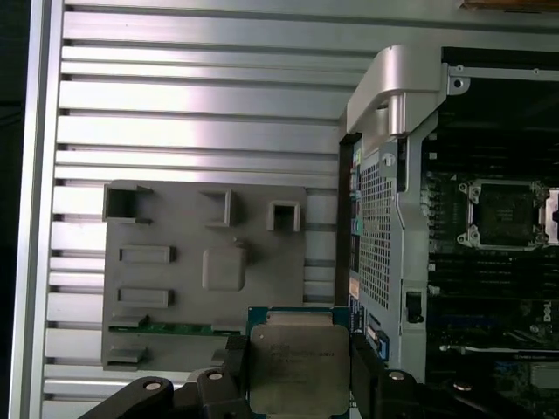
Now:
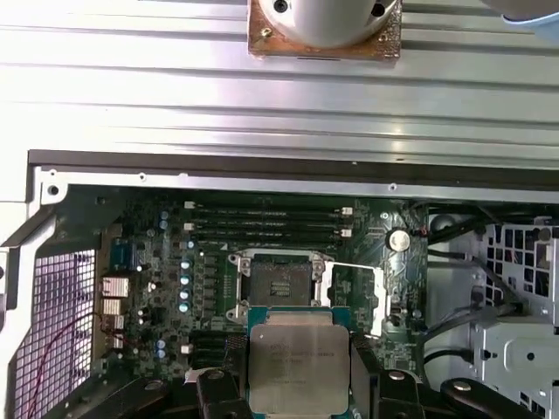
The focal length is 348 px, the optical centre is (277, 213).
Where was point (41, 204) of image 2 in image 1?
[447, 95]
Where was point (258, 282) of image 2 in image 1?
[485, 209]
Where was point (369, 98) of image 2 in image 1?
out of view
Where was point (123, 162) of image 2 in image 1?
[521, 59]
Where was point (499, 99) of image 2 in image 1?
out of view
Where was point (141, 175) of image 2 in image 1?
[536, 70]
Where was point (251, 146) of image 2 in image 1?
hidden
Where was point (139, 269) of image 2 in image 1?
hidden
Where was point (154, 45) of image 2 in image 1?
out of view
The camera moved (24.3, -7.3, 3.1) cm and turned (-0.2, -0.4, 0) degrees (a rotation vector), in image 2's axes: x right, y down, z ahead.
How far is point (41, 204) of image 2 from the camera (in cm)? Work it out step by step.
Match in image 1: (447, 95)
Lens distortion: small
Without the rotation = (447, 95) rotated by (0.2, 0.4, 0) degrees = (450, 93)
Parallax in x = 450 − 41 = 409 px
Pixels from centre = 450 − 277 = 173 px
Depth = (focal length × move right − pixels from centre × move ahead) ÷ parallax = (348 × 24.3 − 173 × 3.1) ÷ 409 = (8456.4 − 536.3) ÷ 409 = 7920.1 ÷ 409 = 19.4 cm
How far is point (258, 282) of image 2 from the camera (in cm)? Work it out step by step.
Match in image 1: (485, 209)
Lens distortion: small
Without the rotation = (485, 209) rotated by (0.2, 0.4, 0) degrees = (488, 208)
Parallax in x = 488 − 258 = 230 px
Pixels from centre = 488 − 277 = 211 px
Depth = (focal length × move right − pixels from centre × move ahead) ÷ parallax = (348 × 24.3 − 211 × 3.1) ÷ 230 = (8456.4 − 654.1) ÷ 230 = 7802.3 ÷ 230 = 33.9 cm
